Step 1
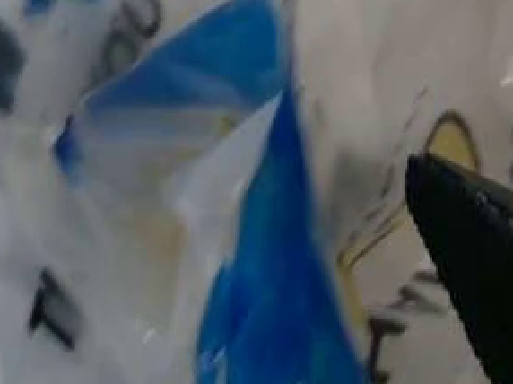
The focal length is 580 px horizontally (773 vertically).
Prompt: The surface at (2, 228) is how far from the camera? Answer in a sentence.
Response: Looking through the camera, the surface at (2, 228) is about 0.254 meters away.

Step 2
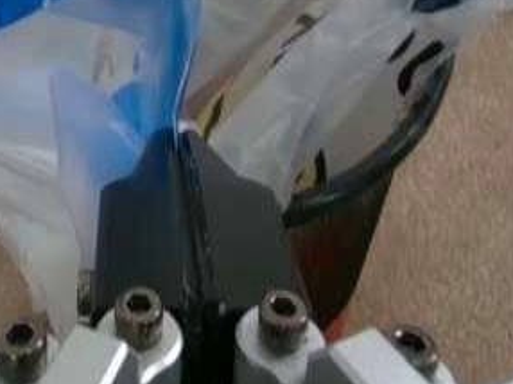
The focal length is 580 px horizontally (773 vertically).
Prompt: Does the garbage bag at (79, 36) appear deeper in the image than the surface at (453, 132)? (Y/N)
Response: N

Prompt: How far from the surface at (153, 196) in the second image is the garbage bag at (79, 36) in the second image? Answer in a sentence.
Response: The surface at (153, 196) in the second image lies at a distance from the garbage bag at (79, 36) in the second image of about 0.036 meters.

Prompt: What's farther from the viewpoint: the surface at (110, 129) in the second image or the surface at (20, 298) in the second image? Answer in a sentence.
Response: From the camera's viewpoint, the farther of the surface at (110, 129) in the second image and the surface at (20, 298) in the second image is the surface at (20, 298) in the second image.

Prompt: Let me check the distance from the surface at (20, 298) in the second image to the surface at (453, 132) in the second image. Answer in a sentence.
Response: The segment joining the surface at (20, 298) in the second image and the surface at (453, 132) in the second image has a length of 0.455 meters.

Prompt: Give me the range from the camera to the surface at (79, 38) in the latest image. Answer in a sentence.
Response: The estimated depth of the surface at (79, 38) in the latest image from the camera is 0.127 meters.

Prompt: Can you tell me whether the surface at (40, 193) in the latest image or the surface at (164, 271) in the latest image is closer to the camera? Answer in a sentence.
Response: Between the surface at (40, 193) in the latest image and the surface at (164, 271) in the latest image, the one closer to the camera is the surface at (164, 271) in the latest image.

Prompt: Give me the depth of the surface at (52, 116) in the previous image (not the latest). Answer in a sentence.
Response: The surface at (52, 116) in the previous image (not the latest) appears at a camera distance of 0.285 meters.

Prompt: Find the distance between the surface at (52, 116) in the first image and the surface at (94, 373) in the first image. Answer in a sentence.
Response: The surface at (94, 373) in the first image lies at a distance from the surface at (52, 116) in the first image of about 0.100 meters.

